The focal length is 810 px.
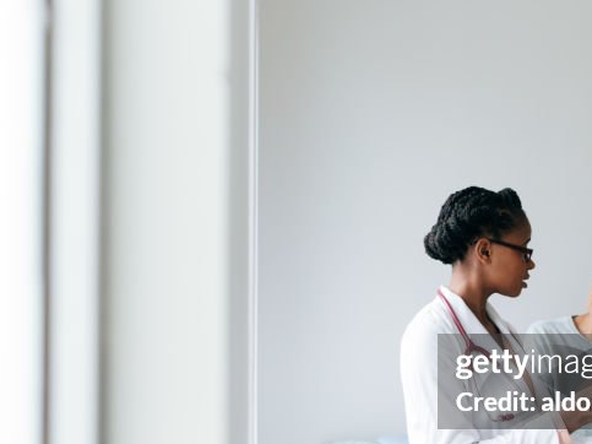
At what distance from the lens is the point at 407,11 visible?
8.90ft

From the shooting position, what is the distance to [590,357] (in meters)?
2.10

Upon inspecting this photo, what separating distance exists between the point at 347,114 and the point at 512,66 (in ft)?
1.89

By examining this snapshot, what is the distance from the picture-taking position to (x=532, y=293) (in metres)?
2.65

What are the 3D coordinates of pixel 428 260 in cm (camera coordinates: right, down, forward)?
(44, 13, 266)

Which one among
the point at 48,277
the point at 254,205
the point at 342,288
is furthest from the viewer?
the point at 342,288

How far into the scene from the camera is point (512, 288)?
69.5 inches

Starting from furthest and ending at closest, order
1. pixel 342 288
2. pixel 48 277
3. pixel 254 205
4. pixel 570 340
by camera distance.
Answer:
pixel 342 288, pixel 570 340, pixel 254 205, pixel 48 277

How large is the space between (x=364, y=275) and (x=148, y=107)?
219 cm

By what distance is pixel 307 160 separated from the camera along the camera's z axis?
105 inches

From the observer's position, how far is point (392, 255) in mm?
2665

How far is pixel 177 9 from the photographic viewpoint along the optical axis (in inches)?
20.4

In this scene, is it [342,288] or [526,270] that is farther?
[342,288]

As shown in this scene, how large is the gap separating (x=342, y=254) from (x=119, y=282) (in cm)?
218

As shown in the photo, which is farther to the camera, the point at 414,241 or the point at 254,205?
the point at 414,241

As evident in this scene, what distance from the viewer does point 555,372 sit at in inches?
80.3

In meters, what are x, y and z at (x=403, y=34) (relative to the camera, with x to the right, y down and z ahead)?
(0.36, -0.62, 2.71)

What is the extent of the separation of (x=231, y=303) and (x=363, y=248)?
2170 mm

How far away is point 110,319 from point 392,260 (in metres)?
2.21

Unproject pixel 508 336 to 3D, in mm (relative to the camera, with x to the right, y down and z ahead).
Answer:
(477, 258, 1815)

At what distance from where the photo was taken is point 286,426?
2.62m

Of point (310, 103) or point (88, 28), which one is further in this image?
point (310, 103)

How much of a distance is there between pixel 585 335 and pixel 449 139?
84cm
